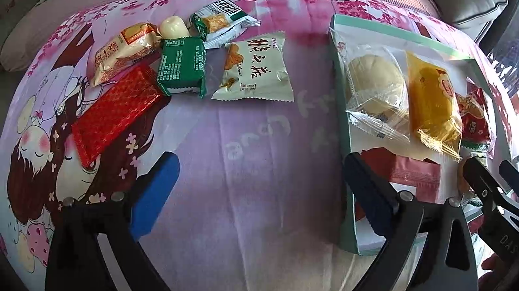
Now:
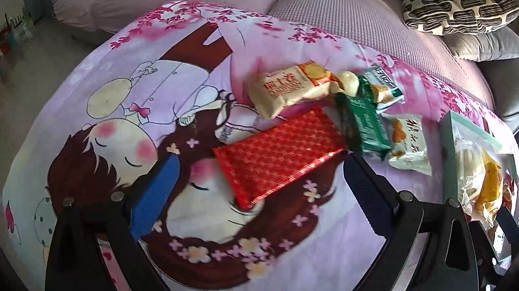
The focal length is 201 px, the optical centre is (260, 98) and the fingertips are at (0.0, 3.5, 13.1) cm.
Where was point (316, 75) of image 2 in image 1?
[132, 33]
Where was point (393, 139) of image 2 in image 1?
[224, 67]
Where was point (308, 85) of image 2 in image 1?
[122, 45]
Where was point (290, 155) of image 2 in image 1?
[112, 113]
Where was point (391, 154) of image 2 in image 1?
[221, 85]
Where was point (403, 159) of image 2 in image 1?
[239, 88]
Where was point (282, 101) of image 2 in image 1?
[100, 68]
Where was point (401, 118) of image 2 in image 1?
[242, 41]
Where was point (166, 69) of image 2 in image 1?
[52, 77]
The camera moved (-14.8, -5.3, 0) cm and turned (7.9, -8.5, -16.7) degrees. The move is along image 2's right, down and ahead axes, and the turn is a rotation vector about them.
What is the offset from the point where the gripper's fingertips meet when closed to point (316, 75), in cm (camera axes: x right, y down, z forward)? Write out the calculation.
In image 1: (132, 33)
Lens distortion: too large to triangulate
Estimated depth: about 20.6 cm
Right of the camera: about 5.9 cm
Down from the camera: about -2.4 cm
From the fingertips = (right, down, depth) - fingertips = (5.9, -2.4, 20.6) - (0.0, 3.5, 13.1) = (5.9, -5.9, 7.5) cm
Between the fingers? no
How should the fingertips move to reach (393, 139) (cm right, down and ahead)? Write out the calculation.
In image 1: (224, 67)
Lens distortion: too large to triangulate
Estimated depth: about 18.3 cm
Right of the camera: about 14.8 cm
Down from the camera: about 4.6 cm
From the fingertips = (right, down, depth) - fingertips = (14.8, 4.6, 18.3) - (0.0, 3.5, 13.1) = (14.8, 1.1, 5.2) cm
Between the fingers? no
